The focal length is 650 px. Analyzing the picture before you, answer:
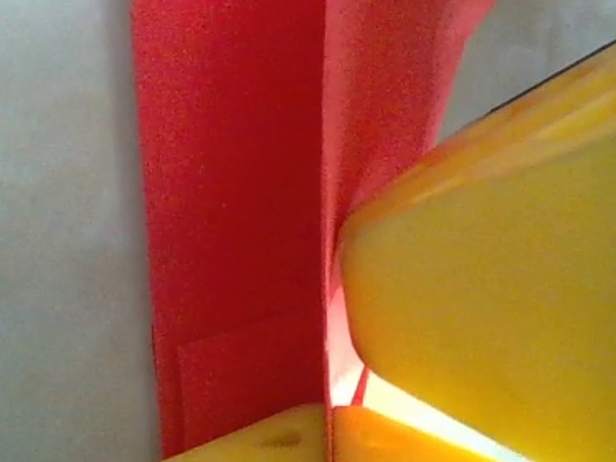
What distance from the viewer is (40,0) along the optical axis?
2.91 inches

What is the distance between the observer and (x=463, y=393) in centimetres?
6.3

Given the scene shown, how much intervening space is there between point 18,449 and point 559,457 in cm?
5.7

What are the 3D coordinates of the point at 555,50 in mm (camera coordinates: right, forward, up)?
(52, 133, 38)

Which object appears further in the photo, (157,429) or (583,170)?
(157,429)

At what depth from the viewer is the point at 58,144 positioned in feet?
0.25

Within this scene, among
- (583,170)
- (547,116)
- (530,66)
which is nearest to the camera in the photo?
(583,170)

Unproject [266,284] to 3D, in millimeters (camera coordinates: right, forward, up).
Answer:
(-6, 90, -7)

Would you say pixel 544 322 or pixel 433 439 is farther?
pixel 433 439

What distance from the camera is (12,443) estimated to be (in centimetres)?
7.4

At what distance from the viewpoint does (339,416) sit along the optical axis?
0.09 m

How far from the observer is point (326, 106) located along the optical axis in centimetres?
8.4

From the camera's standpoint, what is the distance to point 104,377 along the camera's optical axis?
7.9 centimetres

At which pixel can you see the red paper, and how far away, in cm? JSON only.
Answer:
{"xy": [240, 96], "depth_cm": 8.6}

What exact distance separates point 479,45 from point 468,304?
0.245 ft

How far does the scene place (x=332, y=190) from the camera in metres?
0.08

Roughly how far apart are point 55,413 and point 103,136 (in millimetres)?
33

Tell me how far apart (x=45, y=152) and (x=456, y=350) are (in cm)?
5.0
